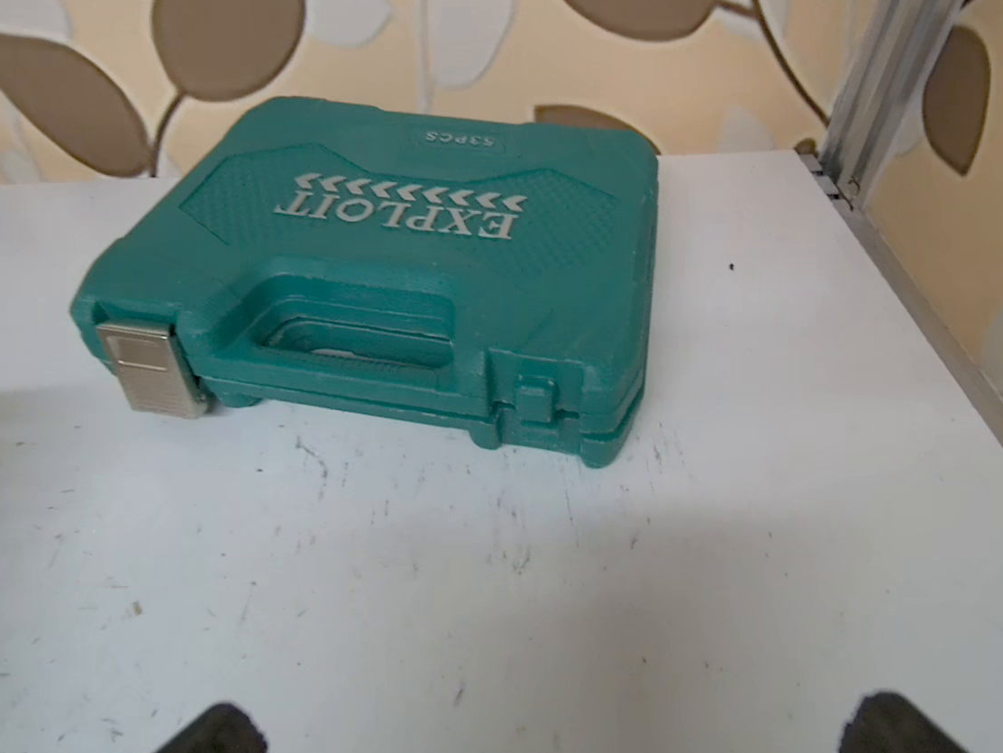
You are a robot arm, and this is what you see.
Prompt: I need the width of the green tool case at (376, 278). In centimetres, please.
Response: Somewhere near 24.1 centimetres.

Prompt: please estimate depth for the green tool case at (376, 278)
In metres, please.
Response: It's roughly 0.262 metres from the lens.

